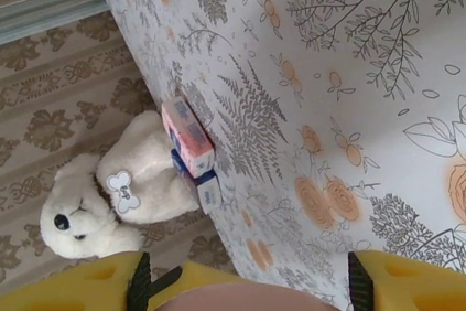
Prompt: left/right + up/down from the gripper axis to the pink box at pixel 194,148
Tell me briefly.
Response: Go 0.051 metres left and 0.156 metres down.

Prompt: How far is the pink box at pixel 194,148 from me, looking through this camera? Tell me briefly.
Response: 0.443 metres or so.

